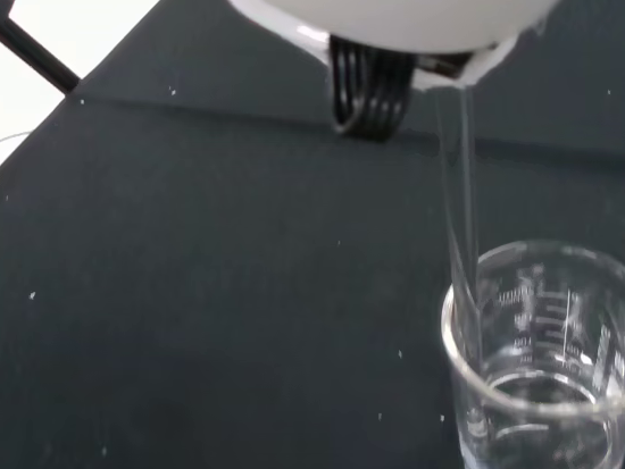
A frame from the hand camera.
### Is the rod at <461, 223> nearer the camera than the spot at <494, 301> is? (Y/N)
N.

